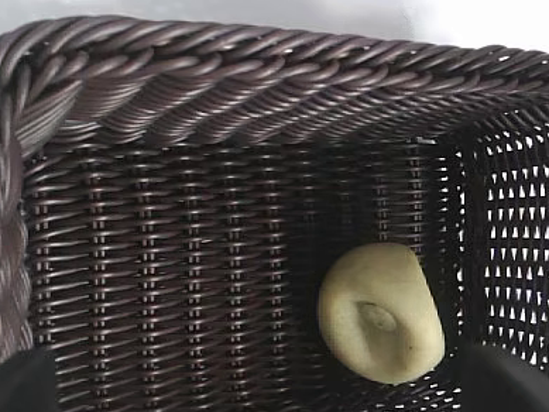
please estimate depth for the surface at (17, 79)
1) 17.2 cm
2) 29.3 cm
1) 17.2 cm
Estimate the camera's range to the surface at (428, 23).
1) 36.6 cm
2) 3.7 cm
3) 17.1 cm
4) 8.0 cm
1) 36.6 cm
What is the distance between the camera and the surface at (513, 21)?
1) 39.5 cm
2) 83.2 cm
1) 39.5 cm
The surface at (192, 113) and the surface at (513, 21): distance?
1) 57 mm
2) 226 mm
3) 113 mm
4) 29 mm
2) 226 mm
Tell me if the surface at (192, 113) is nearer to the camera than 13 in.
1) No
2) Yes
2) Yes
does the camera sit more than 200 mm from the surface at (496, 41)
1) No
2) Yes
2) Yes
